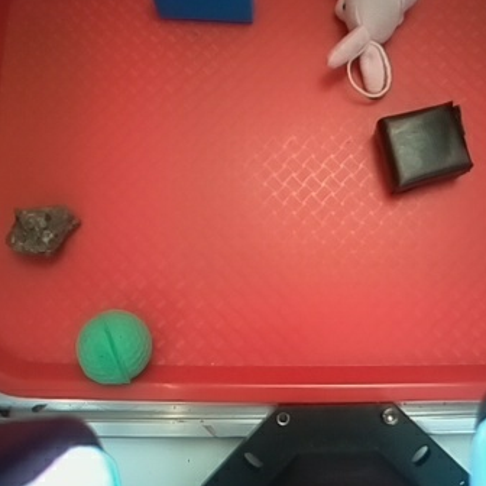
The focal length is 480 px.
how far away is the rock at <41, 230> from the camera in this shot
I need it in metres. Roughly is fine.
0.28 m.

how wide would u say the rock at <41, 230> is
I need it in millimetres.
38 mm.

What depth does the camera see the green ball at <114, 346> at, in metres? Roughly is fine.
0.25 m.

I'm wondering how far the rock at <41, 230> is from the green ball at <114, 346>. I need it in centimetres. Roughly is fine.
9 cm.

